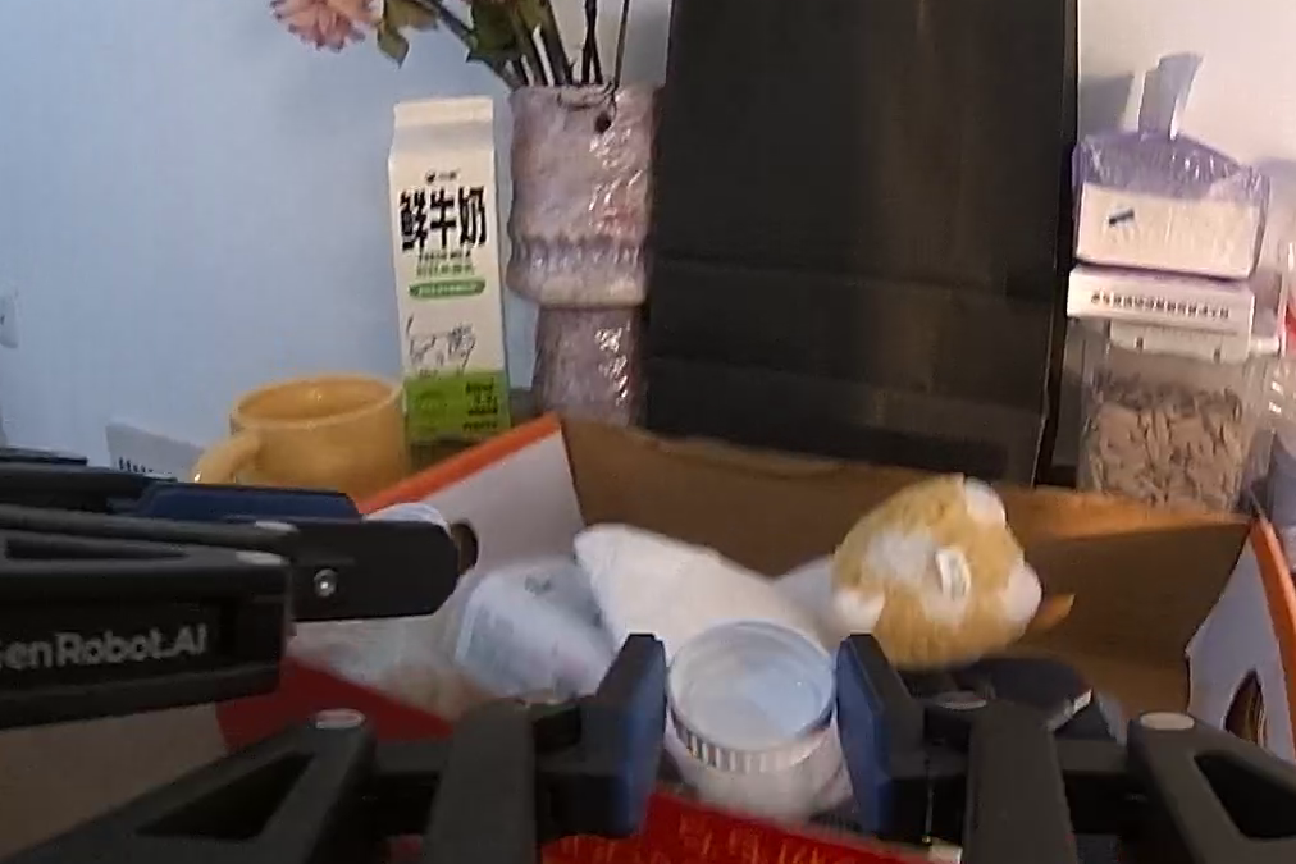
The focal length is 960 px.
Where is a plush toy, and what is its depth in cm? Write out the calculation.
Position in the image: (929, 570)
Opposite edges: (890, 498), (966, 660)
Size in pixels = √((966 - 890)² + (660 - 498)²) = 179 px
Real size ≈ 5.2 cm
Depth = focal length × real size / size in pixels = 960 × 5.2 / 179 = 27.9 cm
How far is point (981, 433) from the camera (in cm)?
54.3
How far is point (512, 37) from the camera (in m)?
0.59
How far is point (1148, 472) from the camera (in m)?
0.50
